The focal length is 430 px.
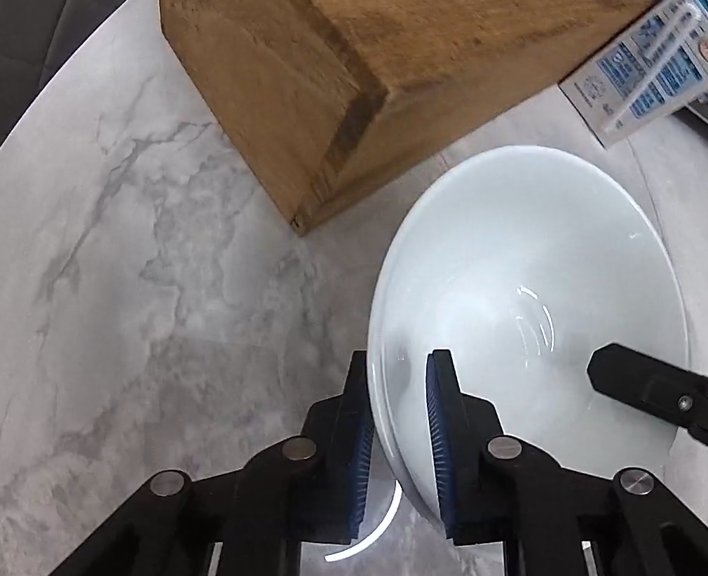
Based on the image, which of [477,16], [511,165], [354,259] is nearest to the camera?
[477,16]

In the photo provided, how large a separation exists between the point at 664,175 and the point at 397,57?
310 mm

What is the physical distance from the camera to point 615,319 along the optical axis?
157mm

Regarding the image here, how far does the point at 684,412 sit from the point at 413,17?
166mm

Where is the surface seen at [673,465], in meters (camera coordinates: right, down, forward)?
(0.210, 0.126, 0.221)

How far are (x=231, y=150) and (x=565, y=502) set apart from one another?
0.182m

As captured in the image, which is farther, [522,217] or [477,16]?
[522,217]

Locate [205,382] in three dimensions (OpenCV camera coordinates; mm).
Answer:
(-58, 36, 160)

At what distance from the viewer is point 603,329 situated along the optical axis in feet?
0.520

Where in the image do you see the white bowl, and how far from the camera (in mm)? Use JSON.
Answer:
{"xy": [526, 311], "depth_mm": 168}

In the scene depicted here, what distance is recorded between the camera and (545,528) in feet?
0.186

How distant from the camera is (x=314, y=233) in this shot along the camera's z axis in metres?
0.188

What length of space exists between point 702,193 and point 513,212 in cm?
30.8

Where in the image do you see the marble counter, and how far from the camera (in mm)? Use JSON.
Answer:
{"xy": [85, 297], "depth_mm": 153}

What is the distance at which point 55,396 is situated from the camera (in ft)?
0.459

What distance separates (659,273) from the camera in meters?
0.152

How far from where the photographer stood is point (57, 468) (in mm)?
132

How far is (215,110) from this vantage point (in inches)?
7.08

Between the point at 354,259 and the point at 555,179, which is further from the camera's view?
the point at 354,259
